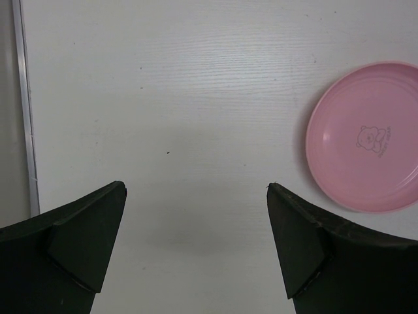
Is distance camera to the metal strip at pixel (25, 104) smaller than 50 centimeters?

yes

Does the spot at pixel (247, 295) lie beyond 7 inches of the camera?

yes

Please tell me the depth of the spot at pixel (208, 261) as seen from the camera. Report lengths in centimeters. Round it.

Relative to the camera, the spot at pixel (208, 261) sits at a depth of 39 centimeters.

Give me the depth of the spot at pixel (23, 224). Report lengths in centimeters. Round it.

Along the camera's viewing axis, the spot at pixel (23, 224) is 9 centimeters out.

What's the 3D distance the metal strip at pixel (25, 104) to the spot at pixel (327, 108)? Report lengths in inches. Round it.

The real-world distance between the metal strip at pixel (25, 104) and the spot at pixel (327, 108) is approximately 17 inches.

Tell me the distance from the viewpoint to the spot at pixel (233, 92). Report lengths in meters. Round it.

Seen from the camera, the spot at pixel (233, 92) lies at a depth of 0.35 meters.

